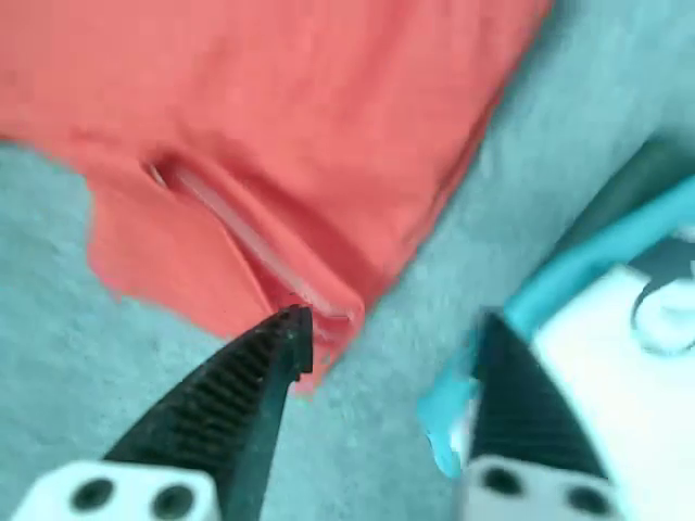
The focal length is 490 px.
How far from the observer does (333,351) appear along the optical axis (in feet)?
0.71

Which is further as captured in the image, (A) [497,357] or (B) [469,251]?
(B) [469,251]

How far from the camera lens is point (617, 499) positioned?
0.07 meters

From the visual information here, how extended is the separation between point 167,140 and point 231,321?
0.258 ft

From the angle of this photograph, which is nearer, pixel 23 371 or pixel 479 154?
pixel 479 154

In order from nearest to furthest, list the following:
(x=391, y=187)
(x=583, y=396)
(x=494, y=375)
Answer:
(x=494, y=375)
(x=583, y=396)
(x=391, y=187)

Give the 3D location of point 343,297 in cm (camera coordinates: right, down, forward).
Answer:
(0.1, 1.8, 20.8)

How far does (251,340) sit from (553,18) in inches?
5.93

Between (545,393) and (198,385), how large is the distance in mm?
70

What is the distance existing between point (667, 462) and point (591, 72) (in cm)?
14.0

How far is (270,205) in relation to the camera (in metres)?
0.20

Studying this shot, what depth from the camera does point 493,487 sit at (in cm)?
7.6

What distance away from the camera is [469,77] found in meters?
0.18

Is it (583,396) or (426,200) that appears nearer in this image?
(583,396)

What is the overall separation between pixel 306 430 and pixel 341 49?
0.546 ft

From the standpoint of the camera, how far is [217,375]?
104mm

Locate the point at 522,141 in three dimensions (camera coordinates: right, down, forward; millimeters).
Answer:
(68, -43, 187)

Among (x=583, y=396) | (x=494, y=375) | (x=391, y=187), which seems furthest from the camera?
(x=391, y=187)

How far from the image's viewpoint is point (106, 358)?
21.9 cm

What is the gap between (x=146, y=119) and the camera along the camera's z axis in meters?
0.18

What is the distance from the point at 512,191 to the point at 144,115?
14.2 centimetres

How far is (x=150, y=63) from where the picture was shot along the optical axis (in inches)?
6.98

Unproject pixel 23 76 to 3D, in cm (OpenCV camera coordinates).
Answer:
(-11.5, -6.4, 17.9)
